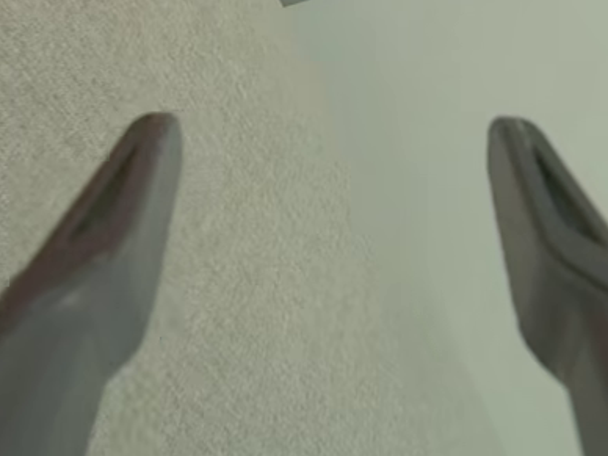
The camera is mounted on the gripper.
> Depth of the surface at (168,102) from the viewer (mm)? Answer in a sentence.
The camera sees the surface at (168,102) at a depth of 283 mm.
> What depth does the camera see the surface at (536,285) at (mm)? Answer in a sentence.
From the lens, the surface at (536,285) is about 87 mm away.
> Of the two, the surface at (35,11) and the surface at (303,0), which is closest to the camera? Answer in a sentence.
Weighing the surface at (35,11) against the surface at (303,0) for camera distance, the nearer is the surface at (35,11).
